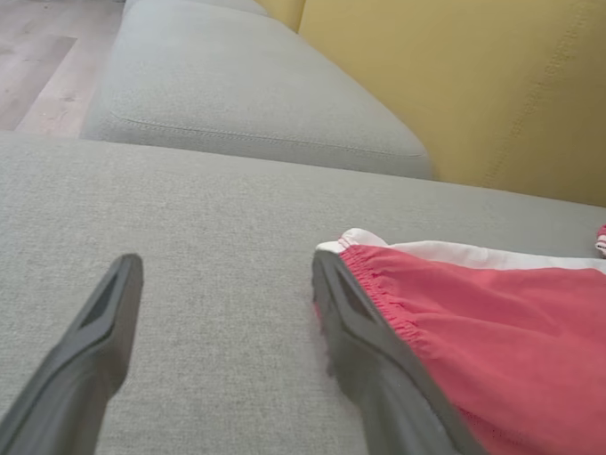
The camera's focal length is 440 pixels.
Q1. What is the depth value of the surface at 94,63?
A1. 176.2cm.

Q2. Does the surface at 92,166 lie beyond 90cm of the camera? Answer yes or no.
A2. No.

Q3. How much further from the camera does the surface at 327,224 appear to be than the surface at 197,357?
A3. 14.3cm.

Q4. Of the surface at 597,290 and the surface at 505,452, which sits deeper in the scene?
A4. The surface at 597,290.

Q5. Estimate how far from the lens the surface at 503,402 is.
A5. 21.9cm.

